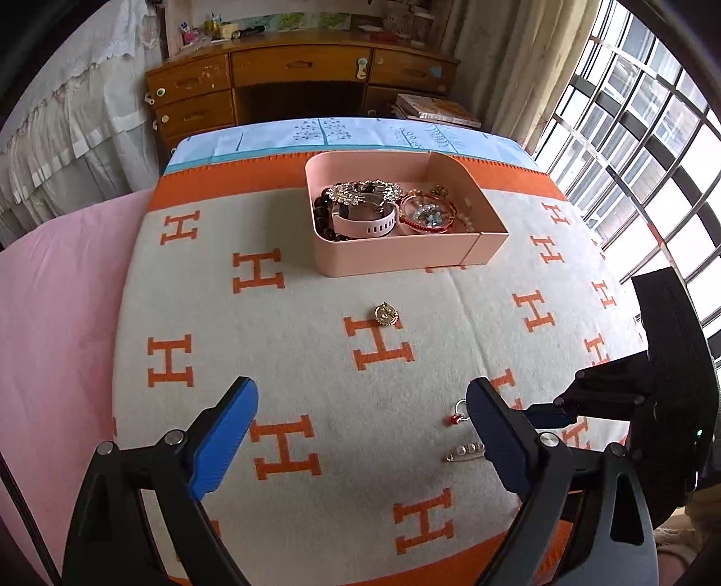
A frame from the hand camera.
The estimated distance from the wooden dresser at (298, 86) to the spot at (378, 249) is 1.03 m.
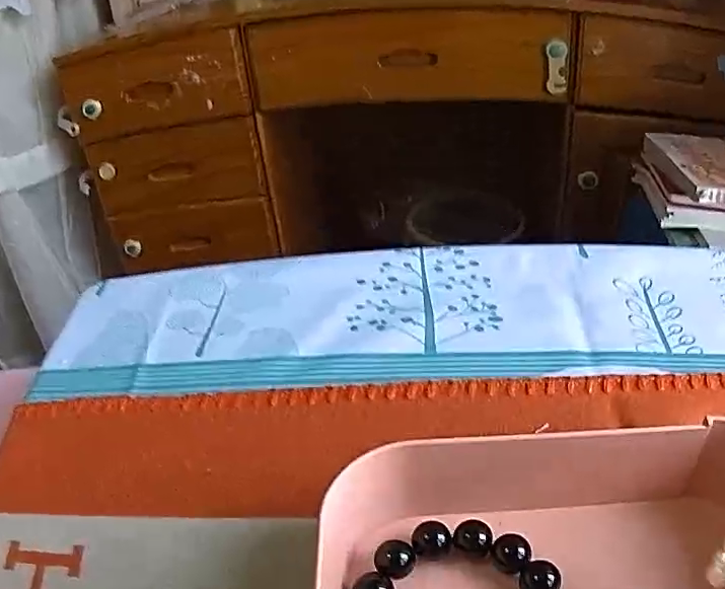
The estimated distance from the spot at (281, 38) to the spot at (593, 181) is 0.55 m.
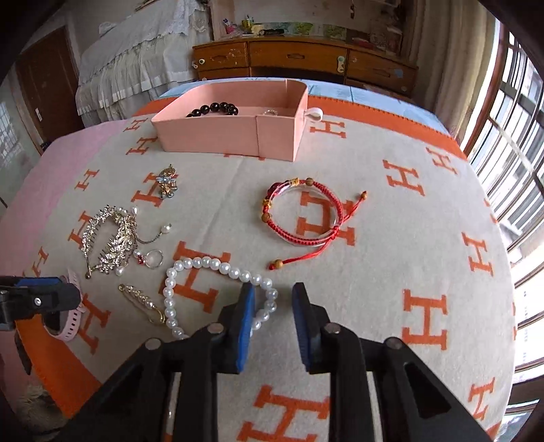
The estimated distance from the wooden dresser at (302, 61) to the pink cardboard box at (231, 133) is 0.94 m.
